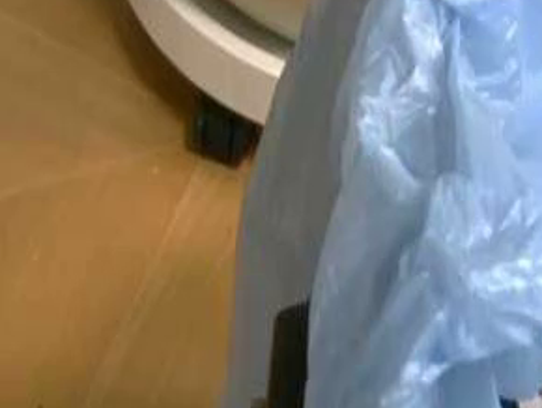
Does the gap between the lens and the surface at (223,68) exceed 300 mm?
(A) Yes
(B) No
A
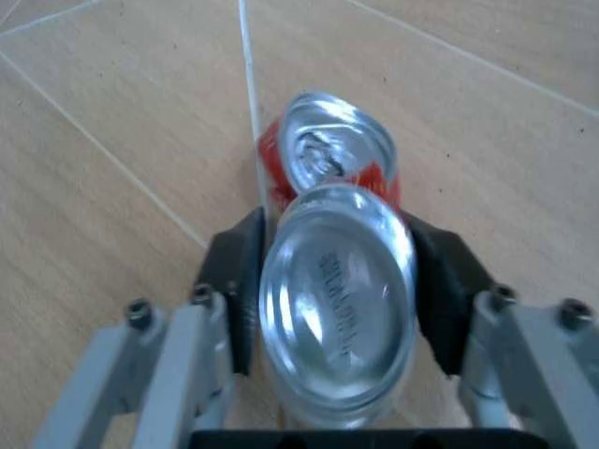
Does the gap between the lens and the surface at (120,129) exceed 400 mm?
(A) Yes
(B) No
B
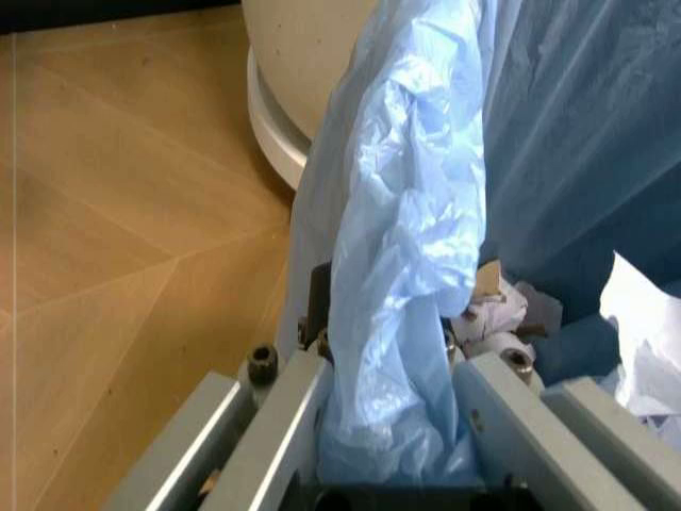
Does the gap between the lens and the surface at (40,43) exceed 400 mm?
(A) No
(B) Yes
B
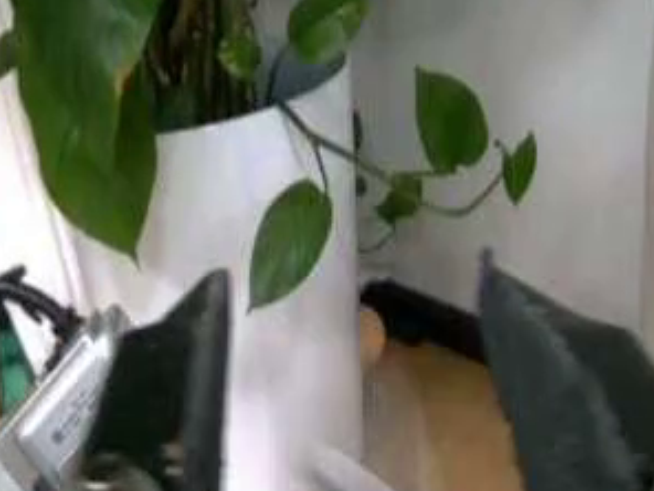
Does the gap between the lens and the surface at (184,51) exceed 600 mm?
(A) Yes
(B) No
A
